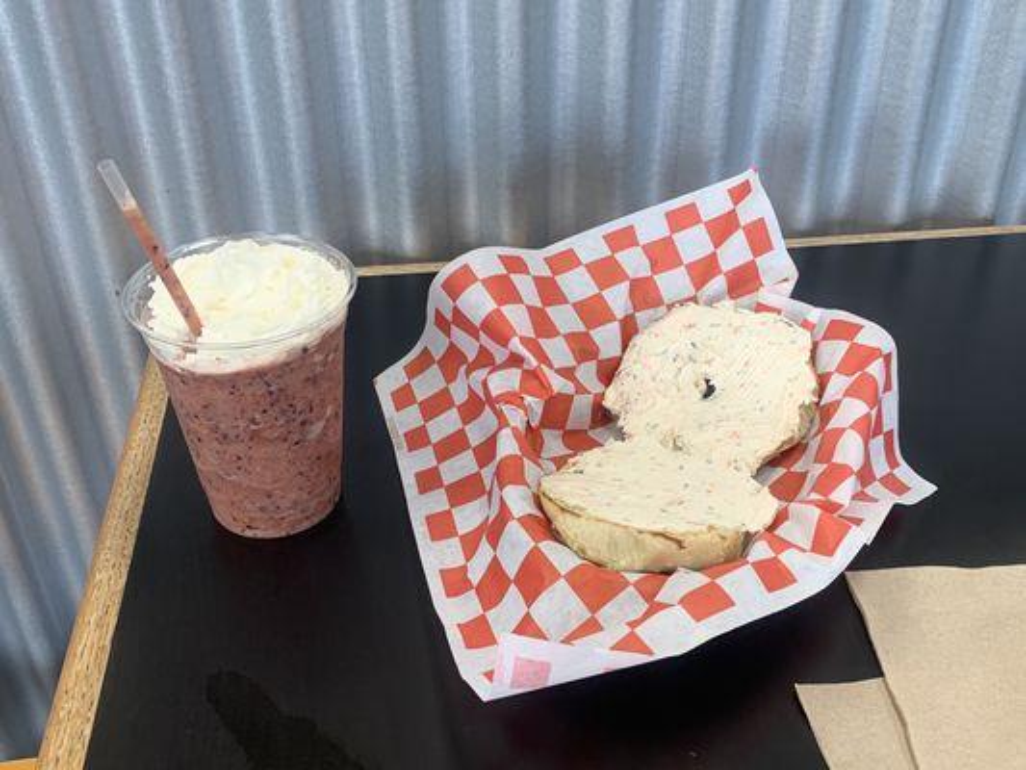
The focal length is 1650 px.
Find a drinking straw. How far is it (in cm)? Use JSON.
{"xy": [151, 243], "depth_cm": 64.9}
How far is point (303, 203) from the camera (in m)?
0.895
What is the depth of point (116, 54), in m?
0.832
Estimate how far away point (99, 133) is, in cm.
85.5
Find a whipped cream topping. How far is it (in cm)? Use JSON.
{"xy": [247, 297], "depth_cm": 68.4}
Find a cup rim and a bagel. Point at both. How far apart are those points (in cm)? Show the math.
Cup rim: at (255, 341), depth ≈ 65.6 cm
Bagel: at (653, 507), depth ≈ 68.8 cm
Offset across the image ≈ 17.5 cm
Depth offset = 68.8 - 65.6 = 3.2 cm
Distance = sqrt(offset across the image^2 + depth offset^2) = sqrt(17.5^2 + 3.2^2) = 17.8 cm
